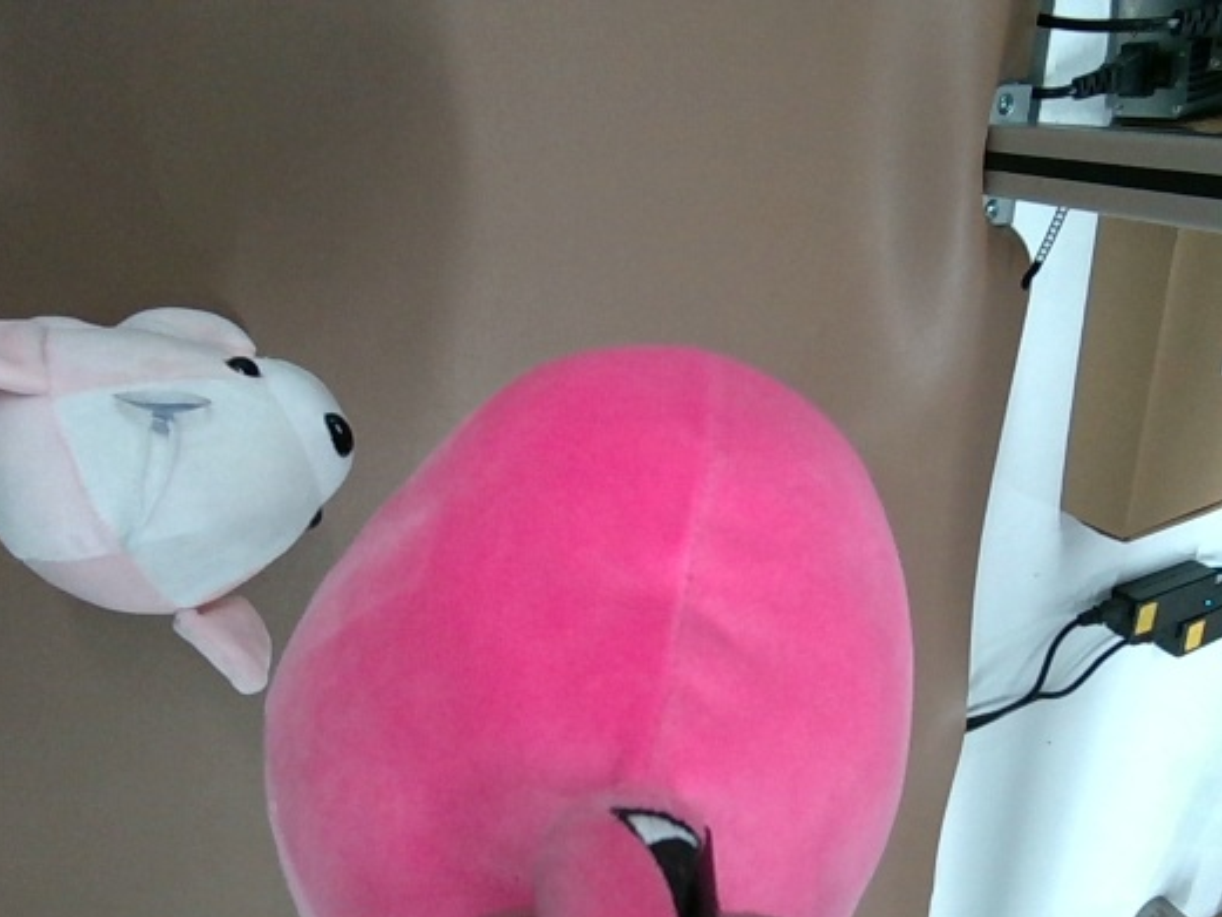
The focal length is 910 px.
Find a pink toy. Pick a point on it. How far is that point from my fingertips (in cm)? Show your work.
Where the fingertips would meet: at (649, 916), depth ≈ 16.4 cm
Pink toy: at (613, 634), depth ≈ 15.9 cm
Forward = object depth − fingertip depth = 15.9 − 16.4 = -0.5 cm
Right of the fingertips ≈ -0.6 cm
Down from the fingertips ≈ -5.1 cm
Distance = √(forward² + right² + down²) = √((-0.5)² + (-0.6)² + (-5.1)²) = 5.2 cm
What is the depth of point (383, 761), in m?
0.156
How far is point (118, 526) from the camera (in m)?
0.279
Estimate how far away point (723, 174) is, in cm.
48.5
